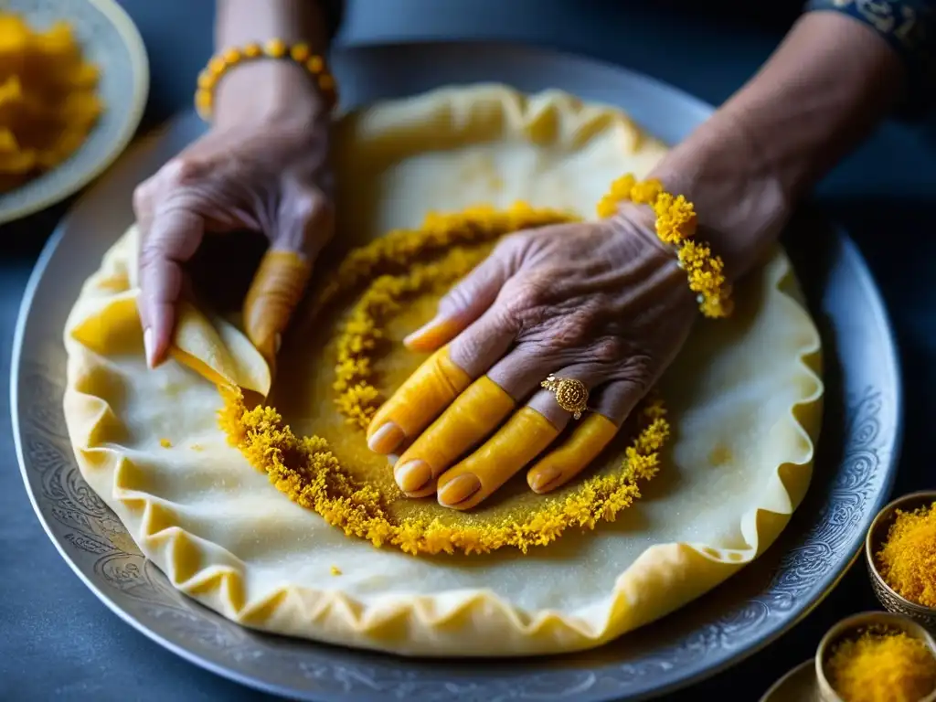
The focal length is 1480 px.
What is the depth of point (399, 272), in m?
0.76
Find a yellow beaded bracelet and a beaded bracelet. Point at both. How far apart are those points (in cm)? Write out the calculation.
Yellow beaded bracelet: pixel (676, 237), depth ≈ 71.3 cm
Beaded bracelet: pixel (262, 52), depth ≈ 79.4 cm
Gap across the image ≈ 23.6 cm
Depth gap = 79.4 - 71.3 = 8.1 cm
Total distance = √(gap across the image² + depth gap²) = √(23.6² + 8.1²) = 25.0 cm
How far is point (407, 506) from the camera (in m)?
0.67
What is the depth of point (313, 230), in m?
0.74
